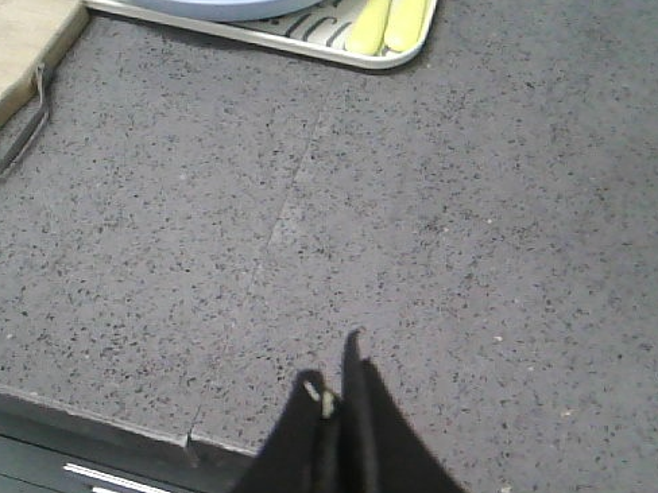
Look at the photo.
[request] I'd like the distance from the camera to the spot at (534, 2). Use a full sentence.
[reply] Looking through the camera, the spot at (534, 2) is about 0.473 m away.
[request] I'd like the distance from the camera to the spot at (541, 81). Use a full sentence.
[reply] Looking through the camera, the spot at (541, 81) is about 0.428 m away.
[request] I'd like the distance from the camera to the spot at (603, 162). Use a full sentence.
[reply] Looking through the camera, the spot at (603, 162) is about 0.392 m away.
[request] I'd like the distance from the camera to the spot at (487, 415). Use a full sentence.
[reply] Looking through the camera, the spot at (487, 415) is about 0.307 m away.
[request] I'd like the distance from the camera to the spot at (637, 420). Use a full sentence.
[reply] Looking through the camera, the spot at (637, 420) is about 0.308 m away.
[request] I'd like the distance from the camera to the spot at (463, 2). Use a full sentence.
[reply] Looking through the camera, the spot at (463, 2) is about 0.472 m away.
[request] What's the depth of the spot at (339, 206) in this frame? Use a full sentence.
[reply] From the viewpoint of this photo, the spot at (339, 206) is 0.370 m away.
